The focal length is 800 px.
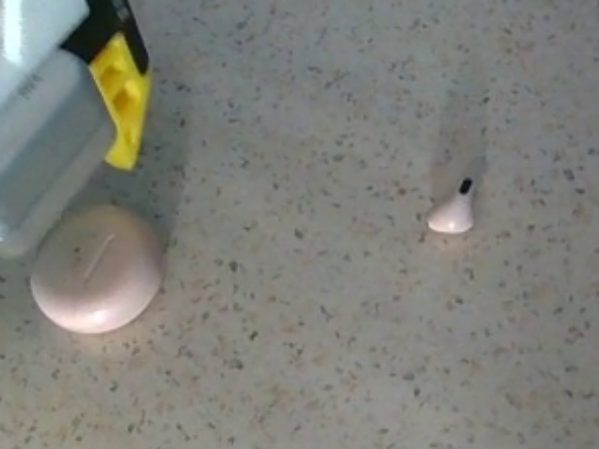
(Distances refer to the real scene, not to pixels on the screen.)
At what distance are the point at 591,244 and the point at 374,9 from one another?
5.47 inches

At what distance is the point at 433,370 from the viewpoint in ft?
0.84

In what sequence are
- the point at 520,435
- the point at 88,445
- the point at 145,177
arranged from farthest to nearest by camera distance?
the point at 145,177 > the point at 88,445 > the point at 520,435

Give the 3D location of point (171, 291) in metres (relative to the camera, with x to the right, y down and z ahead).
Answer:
(-0.047, 0.025, 0.291)

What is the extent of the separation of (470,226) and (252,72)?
0.12 m

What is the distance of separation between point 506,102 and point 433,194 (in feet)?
0.16

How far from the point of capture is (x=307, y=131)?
31.7 cm

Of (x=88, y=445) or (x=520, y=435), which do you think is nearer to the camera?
(x=520, y=435)

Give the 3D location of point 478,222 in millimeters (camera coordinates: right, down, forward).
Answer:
(63, 0, 283)

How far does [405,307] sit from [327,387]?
3.8cm

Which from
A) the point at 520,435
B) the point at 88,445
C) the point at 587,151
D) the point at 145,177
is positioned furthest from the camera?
the point at 145,177

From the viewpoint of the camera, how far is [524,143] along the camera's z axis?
0.971 ft

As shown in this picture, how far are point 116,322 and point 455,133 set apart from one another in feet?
0.47

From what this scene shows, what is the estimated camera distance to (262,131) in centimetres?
32.1

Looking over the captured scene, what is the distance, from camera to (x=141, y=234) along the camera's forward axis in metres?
0.28

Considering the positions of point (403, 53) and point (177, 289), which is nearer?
point (177, 289)

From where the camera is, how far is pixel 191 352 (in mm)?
277

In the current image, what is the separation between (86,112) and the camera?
0.572 ft

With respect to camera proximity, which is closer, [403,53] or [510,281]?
[510,281]

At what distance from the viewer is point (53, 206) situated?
0.576 ft

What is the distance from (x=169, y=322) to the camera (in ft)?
0.94

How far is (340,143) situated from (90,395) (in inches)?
5.22

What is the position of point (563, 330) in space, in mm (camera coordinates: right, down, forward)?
(85, 34, 256)
